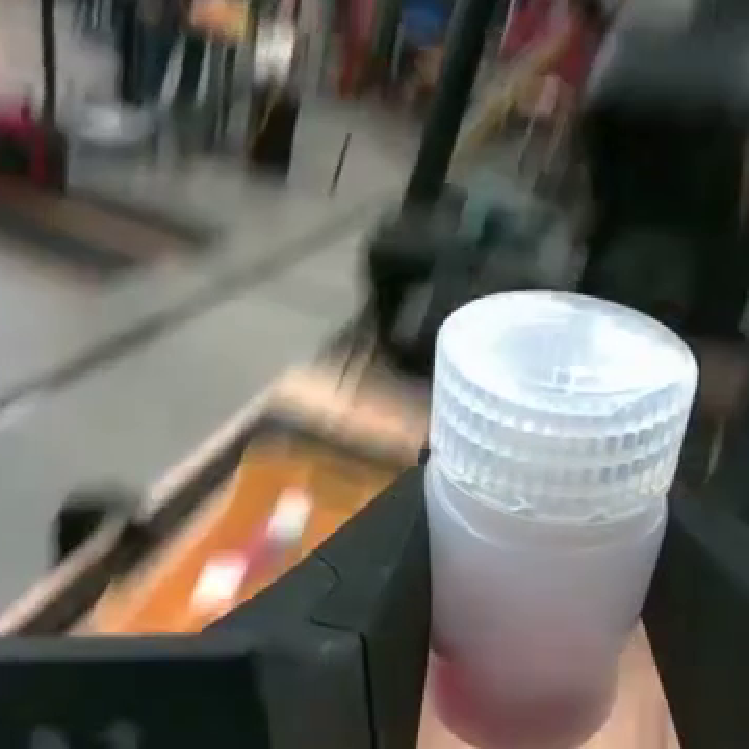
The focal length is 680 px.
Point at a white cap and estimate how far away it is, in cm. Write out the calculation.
Position in the image: (566, 377)
Opposite edges: (432, 380), (682, 435)
Size in the image = √((682 − 432)² + (435 − 380)²) = 256 px
Actual size ≈ 2.9 cm
Depth = focal length × actual size ÷ size in the image = 680 × 2.9 ÷ 256 = 7.7 cm
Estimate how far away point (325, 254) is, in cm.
347.5
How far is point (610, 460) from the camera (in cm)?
7.1
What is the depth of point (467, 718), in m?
0.10
